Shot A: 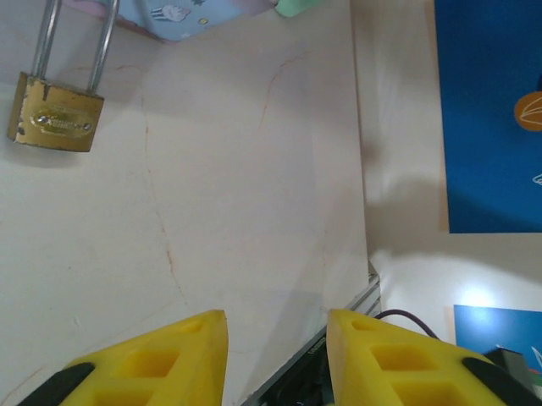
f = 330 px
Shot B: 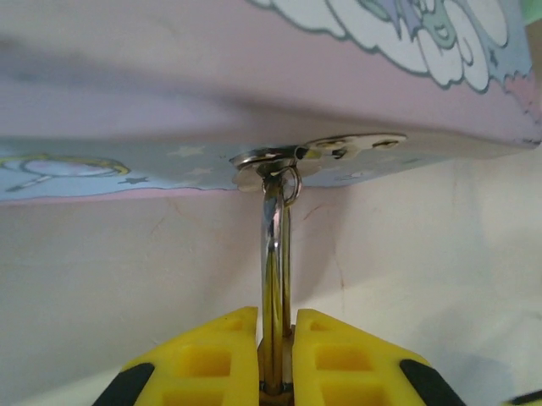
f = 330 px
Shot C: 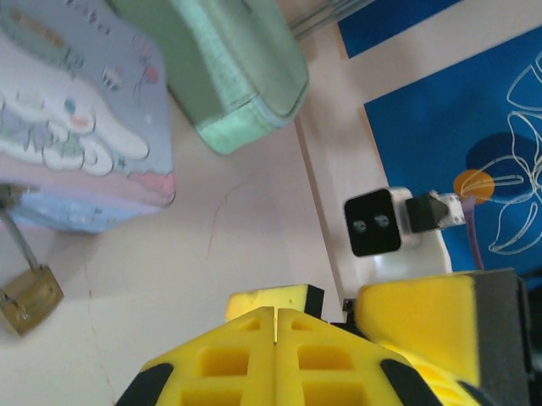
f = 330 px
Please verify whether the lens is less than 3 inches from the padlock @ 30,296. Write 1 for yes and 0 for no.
0
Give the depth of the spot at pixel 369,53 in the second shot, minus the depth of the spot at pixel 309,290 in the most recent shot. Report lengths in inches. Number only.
-6.0
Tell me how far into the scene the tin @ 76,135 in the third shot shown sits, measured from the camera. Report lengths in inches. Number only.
6.5
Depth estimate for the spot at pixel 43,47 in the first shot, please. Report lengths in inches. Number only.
4.9
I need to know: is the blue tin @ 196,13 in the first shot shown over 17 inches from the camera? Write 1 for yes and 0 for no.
0
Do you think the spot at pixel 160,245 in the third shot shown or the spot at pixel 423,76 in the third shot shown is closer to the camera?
spot at pixel 160,245 in the third shot shown
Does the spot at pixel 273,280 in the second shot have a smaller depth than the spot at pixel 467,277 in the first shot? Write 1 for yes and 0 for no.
1
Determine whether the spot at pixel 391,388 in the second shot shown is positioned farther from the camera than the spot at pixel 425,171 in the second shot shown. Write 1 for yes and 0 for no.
0
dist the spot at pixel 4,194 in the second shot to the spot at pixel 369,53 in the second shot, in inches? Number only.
3.1
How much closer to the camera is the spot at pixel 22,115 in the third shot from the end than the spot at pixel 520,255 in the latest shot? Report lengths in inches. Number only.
15.9
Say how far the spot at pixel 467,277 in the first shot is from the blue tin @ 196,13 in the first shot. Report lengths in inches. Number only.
23.2
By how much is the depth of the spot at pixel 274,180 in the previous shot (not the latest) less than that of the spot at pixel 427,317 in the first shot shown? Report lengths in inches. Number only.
20.8
